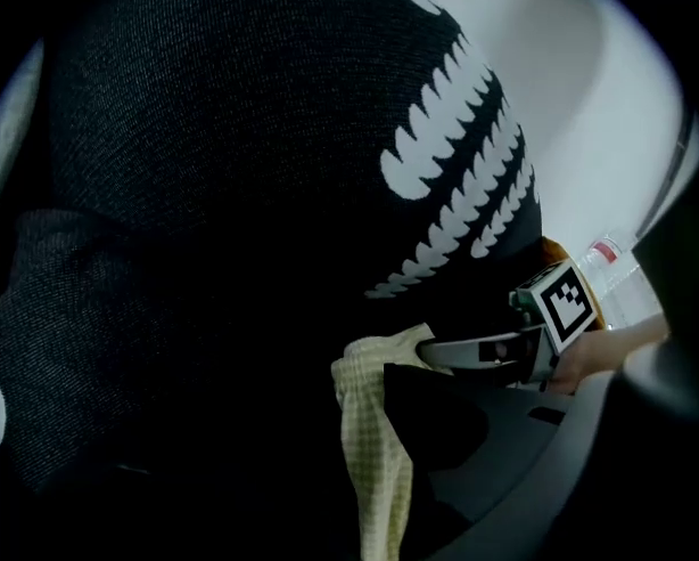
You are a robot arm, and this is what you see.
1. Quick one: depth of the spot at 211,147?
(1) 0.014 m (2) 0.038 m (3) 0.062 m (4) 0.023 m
(3) 0.062 m
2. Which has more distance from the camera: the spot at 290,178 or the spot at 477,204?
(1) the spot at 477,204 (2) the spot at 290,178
(1) the spot at 477,204
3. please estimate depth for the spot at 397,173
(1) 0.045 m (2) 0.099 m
(2) 0.099 m
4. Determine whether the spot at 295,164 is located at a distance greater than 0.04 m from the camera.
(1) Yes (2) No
(1) Yes
